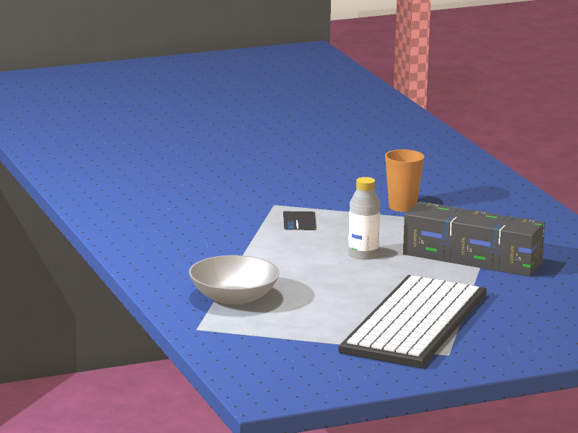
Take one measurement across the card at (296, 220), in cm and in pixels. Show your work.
Real size ~ 5.2 cm
Edge pixels: (284, 220), (315, 220)
Size in pixels = 315 - 284 = 31 px
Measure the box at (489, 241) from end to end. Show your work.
Real size ~ 22.5 cm
Edge pixels: (404, 227), (542, 250)
Size in pixels = sqrt((542 - 404)**2 + (250 - 227)**2) = 140 px
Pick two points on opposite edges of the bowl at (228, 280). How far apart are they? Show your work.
Real size ~ 12.8 cm
Edge pixels: (192, 280), (276, 280)
Size in pixels = 276 - 192 = 84 px
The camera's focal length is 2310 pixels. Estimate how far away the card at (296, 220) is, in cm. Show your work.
Depth = focal length * real size / size in pixels = 2310 * 5.2 / 31 = 387.5 cm
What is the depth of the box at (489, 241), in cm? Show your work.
Depth = focal length * real size / size in pixels = 2310 * 22.5 / 140 = 371.2 cm
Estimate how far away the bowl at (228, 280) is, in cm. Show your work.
Depth = focal length * real size / size in pixels = 2310 * 12.8 / 84 = 352.0 cm
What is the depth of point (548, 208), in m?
3.963
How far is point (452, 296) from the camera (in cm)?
354.2
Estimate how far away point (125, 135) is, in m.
4.284
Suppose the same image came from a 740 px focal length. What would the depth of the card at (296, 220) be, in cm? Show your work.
Depth = focal length * real size / size in pixels = 740 * 5.2 / 31 = 124.1 cm
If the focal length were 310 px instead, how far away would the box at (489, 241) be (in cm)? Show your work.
Depth = focal length * real size / size in pixels = 310 * 22.5 / 140 = 49.8 cm
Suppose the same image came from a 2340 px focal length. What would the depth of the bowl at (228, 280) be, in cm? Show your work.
Depth = focal length * real size / size in pixels = 2340 * 12.8 / 84 = 356.6 cm
